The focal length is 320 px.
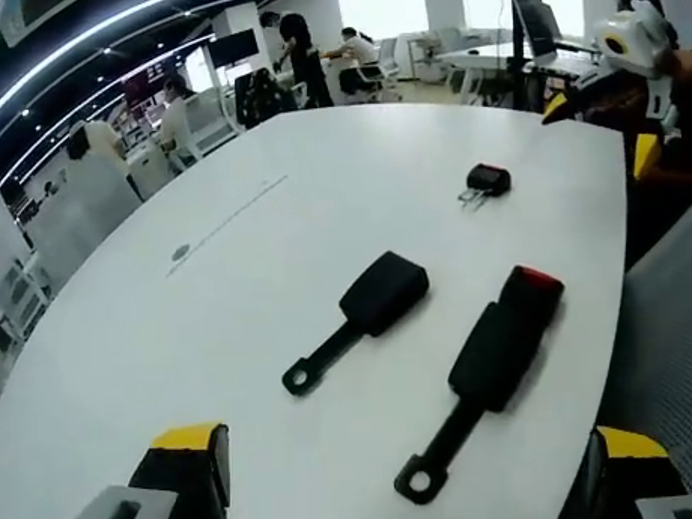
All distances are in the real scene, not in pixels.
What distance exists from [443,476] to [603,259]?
10.25 inches

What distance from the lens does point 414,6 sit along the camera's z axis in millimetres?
3403

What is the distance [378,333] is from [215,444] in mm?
192

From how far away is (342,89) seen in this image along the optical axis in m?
3.797

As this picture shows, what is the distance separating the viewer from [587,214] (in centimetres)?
29.8

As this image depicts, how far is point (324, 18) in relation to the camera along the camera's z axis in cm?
415.1

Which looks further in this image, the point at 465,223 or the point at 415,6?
the point at 415,6

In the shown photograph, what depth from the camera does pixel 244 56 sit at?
133.42 inches

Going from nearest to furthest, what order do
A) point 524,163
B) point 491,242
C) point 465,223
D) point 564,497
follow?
point 564,497
point 491,242
point 465,223
point 524,163

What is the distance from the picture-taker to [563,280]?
0.245 m

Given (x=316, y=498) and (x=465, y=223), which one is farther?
(x=465, y=223)

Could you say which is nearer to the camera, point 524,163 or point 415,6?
point 524,163

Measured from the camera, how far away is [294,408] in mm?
236

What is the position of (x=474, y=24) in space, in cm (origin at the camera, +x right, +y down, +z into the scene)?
(150.2, -316.6, 313.0)

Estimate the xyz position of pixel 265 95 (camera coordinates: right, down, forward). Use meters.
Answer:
(-0.751, -1.405, 2.452)

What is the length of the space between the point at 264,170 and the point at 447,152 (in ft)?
1.227

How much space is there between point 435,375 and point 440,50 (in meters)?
4.468

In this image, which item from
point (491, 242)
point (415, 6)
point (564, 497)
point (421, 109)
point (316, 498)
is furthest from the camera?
point (415, 6)

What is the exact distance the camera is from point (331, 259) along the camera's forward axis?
358 mm

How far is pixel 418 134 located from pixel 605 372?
1.751ft

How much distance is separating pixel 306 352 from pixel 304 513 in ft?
0.457

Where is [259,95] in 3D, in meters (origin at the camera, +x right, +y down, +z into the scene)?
(-0.798, -1.395, 2.426)

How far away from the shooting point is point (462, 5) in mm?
3037
